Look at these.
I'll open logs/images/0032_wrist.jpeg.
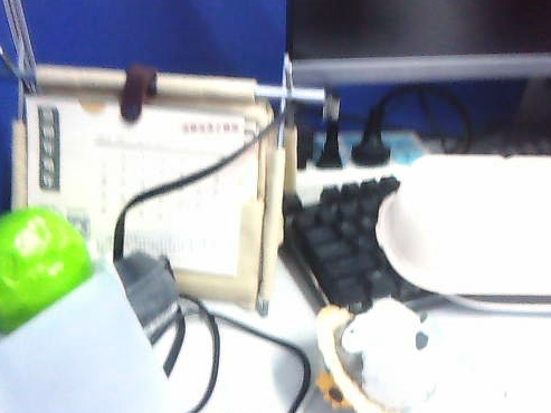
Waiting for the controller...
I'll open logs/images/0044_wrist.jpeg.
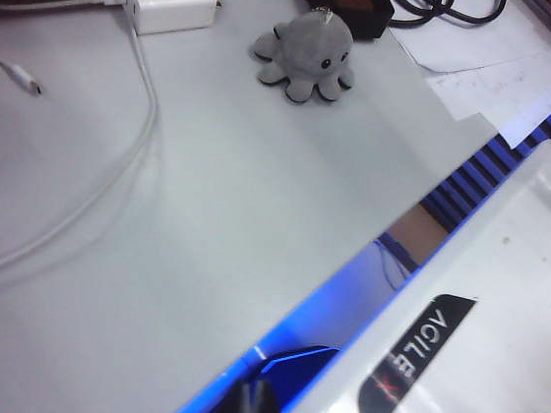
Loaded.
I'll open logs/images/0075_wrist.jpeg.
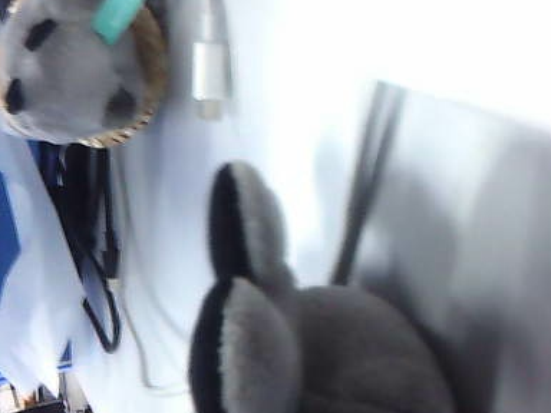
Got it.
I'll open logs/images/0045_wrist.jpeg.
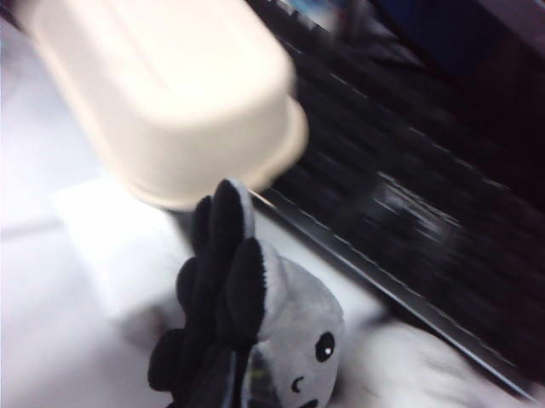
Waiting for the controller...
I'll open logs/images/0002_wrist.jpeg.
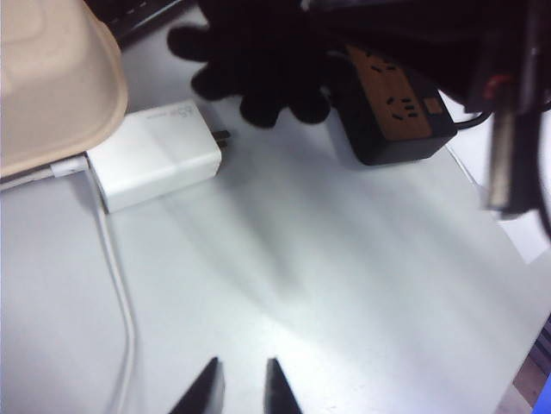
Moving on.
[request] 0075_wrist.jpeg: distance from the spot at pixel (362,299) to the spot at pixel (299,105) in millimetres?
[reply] I get 63 millimetres.
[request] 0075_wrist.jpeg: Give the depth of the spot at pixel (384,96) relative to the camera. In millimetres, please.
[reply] Depth: 141 millimetres.
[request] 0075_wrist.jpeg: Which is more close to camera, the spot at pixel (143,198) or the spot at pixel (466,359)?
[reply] The spot at pixel (466,359) is nearer the lens.
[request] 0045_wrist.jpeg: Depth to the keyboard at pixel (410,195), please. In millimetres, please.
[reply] Roughly 237 millimetres.
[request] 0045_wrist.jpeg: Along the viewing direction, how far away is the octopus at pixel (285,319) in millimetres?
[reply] 103 millimetres from the camera.
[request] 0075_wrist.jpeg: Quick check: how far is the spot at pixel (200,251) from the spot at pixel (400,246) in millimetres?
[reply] Estimated: 125 millimetres.
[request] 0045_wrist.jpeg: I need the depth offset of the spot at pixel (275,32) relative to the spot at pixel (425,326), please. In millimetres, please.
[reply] About 53 millimetres further away.
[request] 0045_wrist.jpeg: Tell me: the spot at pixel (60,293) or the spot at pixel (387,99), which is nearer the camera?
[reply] Going with the spot at pixel (60,293).
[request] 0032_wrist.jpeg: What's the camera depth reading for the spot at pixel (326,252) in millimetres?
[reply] Maybe 377 millimetres.
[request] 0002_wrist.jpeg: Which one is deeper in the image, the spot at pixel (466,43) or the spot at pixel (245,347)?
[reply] The more distant is the spot at pixel (245,347).
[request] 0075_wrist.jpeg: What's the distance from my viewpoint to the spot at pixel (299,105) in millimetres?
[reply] It's 174 millimetres away.
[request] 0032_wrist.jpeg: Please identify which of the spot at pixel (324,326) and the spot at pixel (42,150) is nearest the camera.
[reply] The spot at pixel (324,326) is the nearer one.
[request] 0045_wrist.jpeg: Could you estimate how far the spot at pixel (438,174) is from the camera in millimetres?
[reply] It's about 245 millimetres away.
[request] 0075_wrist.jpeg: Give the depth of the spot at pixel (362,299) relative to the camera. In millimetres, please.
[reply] It's 132 millimetres away.
